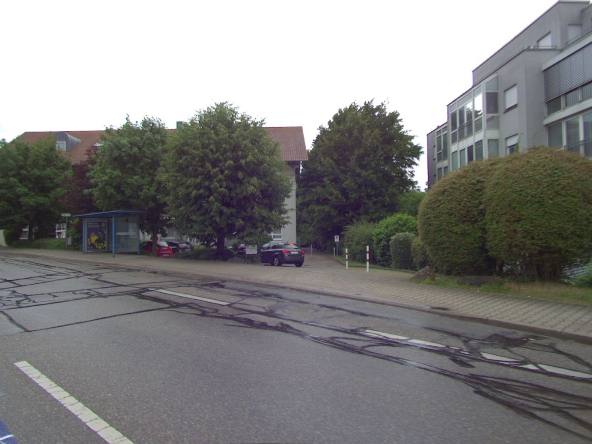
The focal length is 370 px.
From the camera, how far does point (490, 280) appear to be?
10.2 metres

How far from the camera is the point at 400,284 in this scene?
35.7 ft

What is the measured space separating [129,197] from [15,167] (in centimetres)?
1573

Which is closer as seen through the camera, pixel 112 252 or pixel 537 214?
pixel 537 214

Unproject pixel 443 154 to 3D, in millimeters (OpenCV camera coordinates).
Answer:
(12412, -5604, 32372)

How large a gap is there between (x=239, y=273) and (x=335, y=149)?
23358 millimetres

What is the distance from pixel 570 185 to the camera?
27.1 feet

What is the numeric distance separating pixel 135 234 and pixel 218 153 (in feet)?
26.5

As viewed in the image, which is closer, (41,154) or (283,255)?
(283,255)

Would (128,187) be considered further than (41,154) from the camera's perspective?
No

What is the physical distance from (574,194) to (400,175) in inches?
1049

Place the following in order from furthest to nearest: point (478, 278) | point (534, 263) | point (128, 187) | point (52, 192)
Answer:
1. point (52, 192)
2. point (128, 187)
3. point (478, 278)
4. point (534, 263)

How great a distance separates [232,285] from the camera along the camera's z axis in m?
11.3

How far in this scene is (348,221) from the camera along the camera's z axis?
32.6 meters

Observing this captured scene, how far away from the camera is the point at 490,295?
873 cm

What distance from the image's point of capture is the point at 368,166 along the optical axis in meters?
34.2

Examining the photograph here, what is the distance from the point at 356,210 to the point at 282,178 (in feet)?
50.6

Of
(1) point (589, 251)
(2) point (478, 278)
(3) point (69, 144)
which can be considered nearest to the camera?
(1) point (589, 251)

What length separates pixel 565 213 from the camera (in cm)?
811

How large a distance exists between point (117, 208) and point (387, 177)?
2177 cm

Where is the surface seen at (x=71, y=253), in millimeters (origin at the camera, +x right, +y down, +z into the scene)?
(-15975, 2180, 25172)

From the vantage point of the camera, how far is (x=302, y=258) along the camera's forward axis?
69.8 ft

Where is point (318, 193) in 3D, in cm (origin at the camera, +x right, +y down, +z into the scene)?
(181, -233, 3149)
